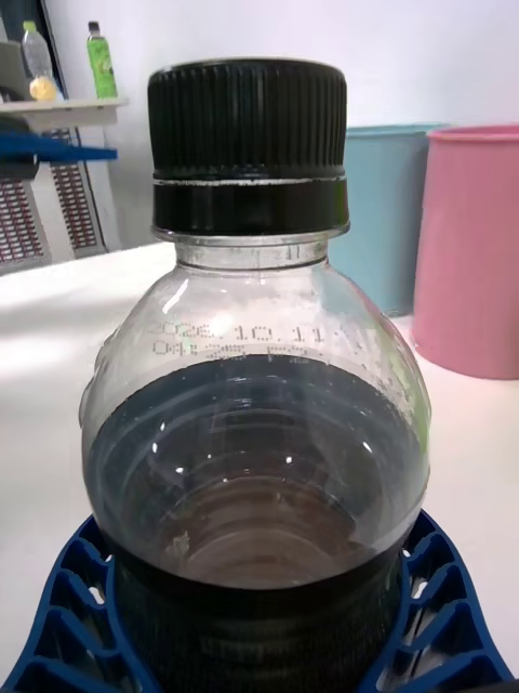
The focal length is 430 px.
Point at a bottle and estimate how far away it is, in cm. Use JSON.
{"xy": [97, 49], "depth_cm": 115.7}
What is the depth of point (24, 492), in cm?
34.8
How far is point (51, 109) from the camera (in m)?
1.086
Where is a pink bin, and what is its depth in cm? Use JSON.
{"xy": [467, 273], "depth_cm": 39.6}
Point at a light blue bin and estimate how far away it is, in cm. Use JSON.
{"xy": [386, 177], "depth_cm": 47.4}
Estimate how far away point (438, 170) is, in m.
0.381
